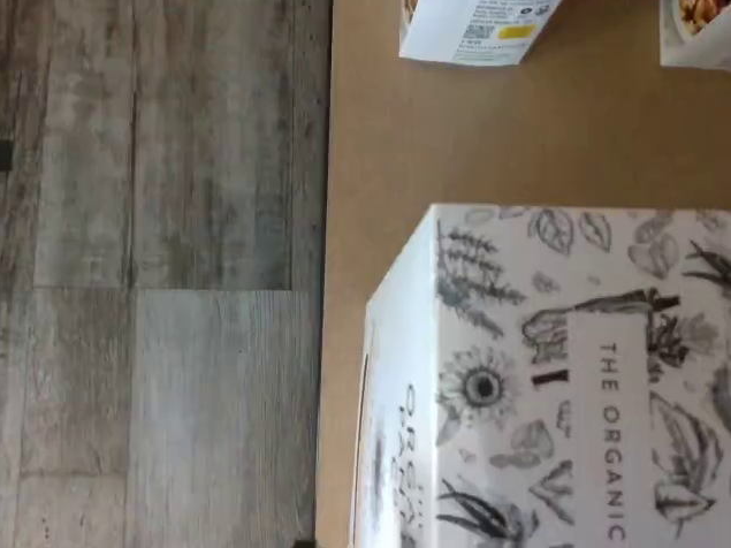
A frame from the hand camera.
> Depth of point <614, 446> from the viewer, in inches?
4.8
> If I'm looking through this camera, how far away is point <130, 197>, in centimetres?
38.4
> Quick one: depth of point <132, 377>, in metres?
0.369
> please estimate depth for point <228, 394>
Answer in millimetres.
372
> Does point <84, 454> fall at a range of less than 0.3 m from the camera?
No.
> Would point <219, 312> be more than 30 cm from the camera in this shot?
Yes.
